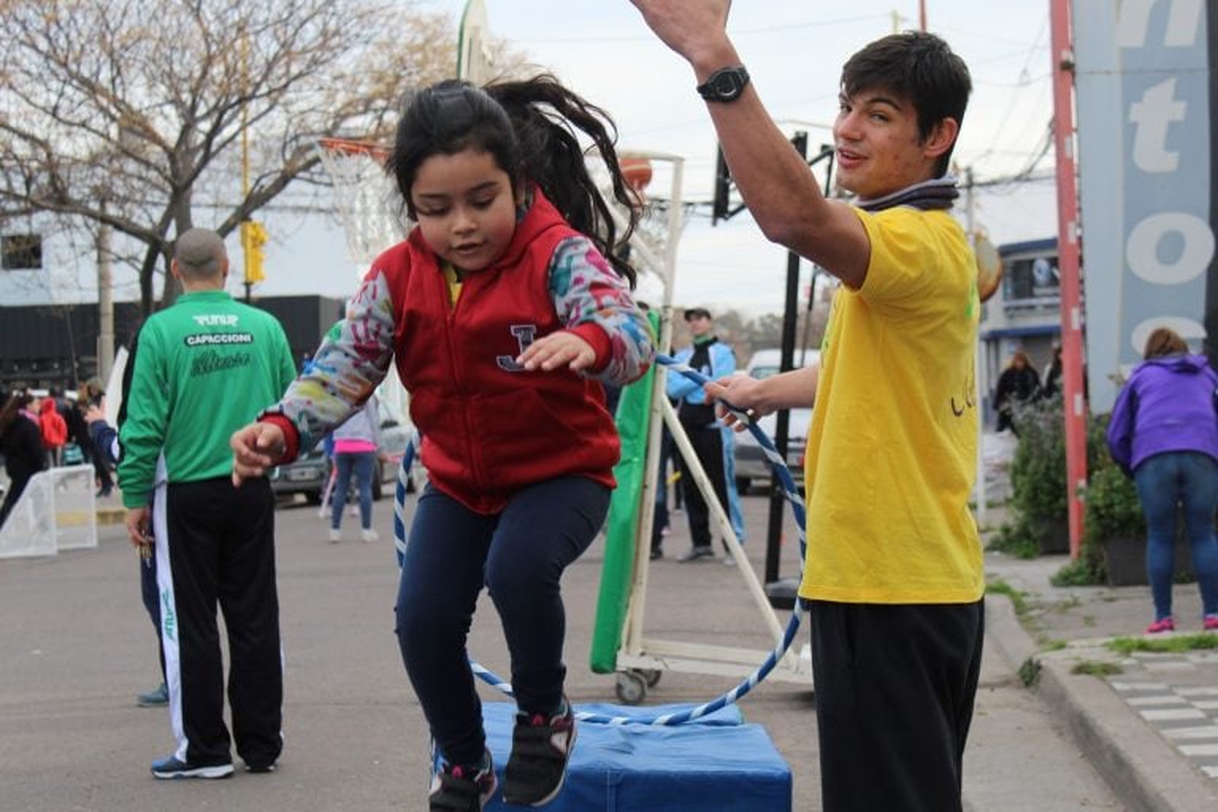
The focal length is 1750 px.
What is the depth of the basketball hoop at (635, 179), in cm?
917.2
